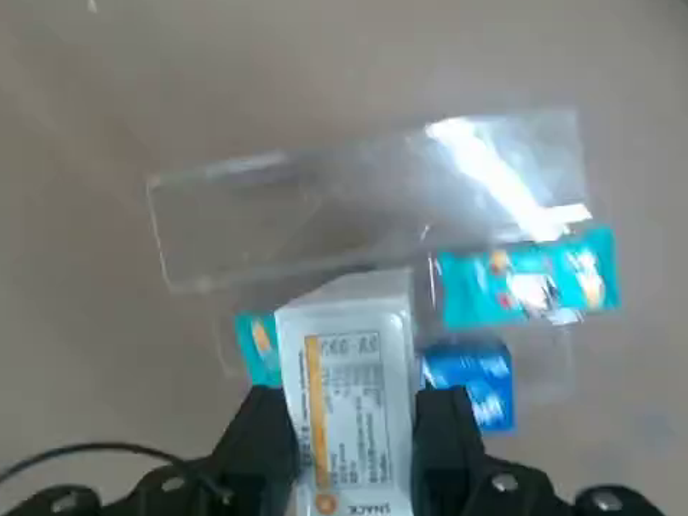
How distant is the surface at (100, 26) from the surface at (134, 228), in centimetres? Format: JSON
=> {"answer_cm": 19.2}
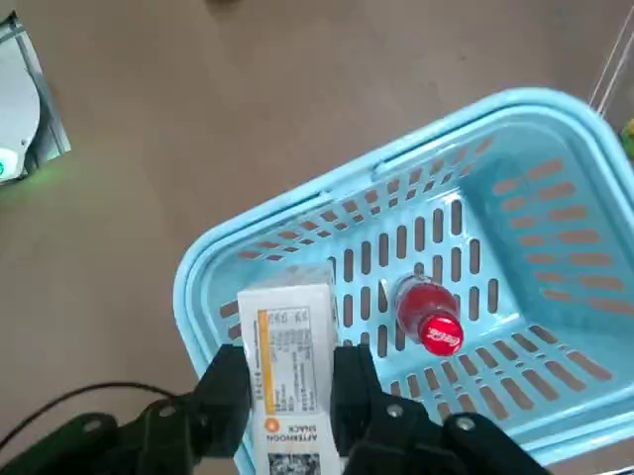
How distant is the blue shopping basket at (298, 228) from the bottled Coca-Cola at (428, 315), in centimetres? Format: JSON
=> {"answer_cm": 12.4}
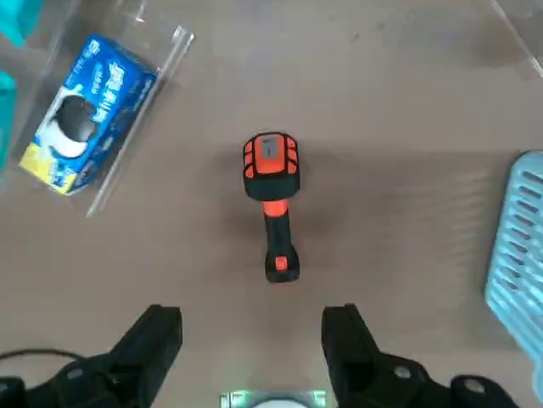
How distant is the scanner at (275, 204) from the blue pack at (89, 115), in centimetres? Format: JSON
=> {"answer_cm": 23.1}
